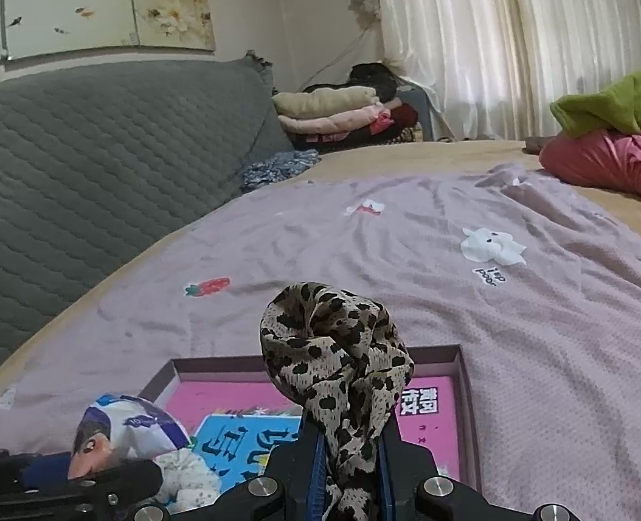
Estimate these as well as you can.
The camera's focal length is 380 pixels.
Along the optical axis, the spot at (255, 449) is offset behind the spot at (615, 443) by 0.089 meters.
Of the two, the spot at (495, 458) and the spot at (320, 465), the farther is the spot at (495, 458).
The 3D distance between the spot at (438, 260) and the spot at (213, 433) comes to 0.352 meters.
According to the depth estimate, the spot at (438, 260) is 0.488 meters from the camera.
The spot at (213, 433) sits 0.297 meters from the camera.
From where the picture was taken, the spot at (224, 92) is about 1.394 meters away.
